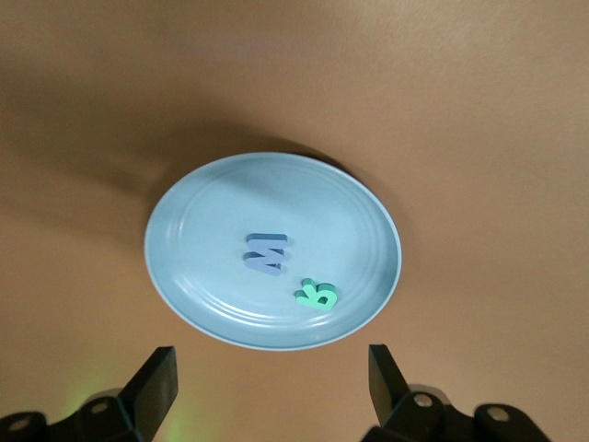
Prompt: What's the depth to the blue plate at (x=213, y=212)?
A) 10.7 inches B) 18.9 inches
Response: A)

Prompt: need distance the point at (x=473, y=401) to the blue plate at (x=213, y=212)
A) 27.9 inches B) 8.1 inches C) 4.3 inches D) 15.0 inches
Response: D)

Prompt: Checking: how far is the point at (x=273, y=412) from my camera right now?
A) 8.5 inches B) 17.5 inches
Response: B)

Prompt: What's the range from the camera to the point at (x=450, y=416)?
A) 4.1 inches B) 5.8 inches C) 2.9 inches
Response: A)

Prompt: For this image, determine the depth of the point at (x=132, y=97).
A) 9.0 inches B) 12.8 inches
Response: A)

